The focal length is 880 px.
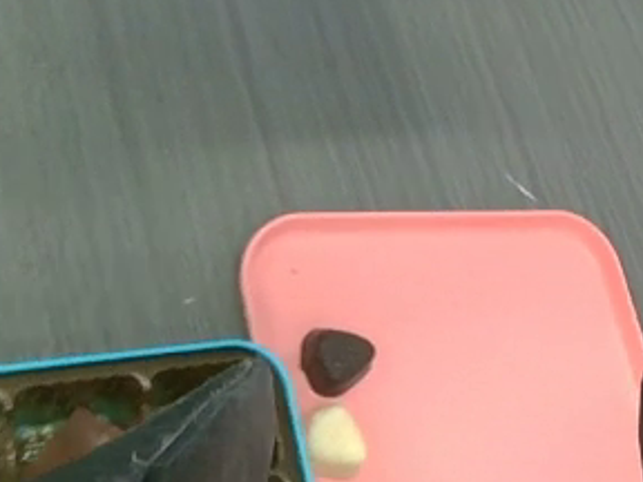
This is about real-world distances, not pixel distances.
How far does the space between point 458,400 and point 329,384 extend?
0.231ft

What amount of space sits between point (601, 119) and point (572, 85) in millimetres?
28

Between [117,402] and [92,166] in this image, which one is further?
[92,166]

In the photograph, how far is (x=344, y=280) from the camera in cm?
41.2

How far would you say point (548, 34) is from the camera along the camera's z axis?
0.55m

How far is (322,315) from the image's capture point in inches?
15.77

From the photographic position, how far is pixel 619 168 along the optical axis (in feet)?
1.72

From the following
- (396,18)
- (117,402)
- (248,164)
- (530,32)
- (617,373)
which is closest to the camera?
(117,402)

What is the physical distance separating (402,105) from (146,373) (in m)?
0.23

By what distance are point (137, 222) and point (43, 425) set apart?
100mm

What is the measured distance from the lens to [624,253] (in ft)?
1.63

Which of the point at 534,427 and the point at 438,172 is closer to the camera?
the point at 534,427

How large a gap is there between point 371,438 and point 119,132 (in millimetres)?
174

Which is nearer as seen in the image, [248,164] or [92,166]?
[92,166]

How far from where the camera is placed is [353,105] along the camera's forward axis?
46.0 centimetres

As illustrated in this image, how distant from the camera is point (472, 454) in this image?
400 mm

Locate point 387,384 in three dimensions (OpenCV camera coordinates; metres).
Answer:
(0.030, 0.066, 0.399)

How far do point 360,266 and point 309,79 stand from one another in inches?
4.09

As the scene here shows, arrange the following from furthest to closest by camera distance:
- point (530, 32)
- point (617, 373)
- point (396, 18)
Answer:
point (530, 32), point (396, 18), point (617, 373)

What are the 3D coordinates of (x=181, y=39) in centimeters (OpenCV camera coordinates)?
(-6.4, -9.5, 43.6)

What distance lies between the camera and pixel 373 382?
1.299 feet

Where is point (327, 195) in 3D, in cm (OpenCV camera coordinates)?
(0.4, -2.2, 43.1)

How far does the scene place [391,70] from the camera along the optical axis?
480 mm
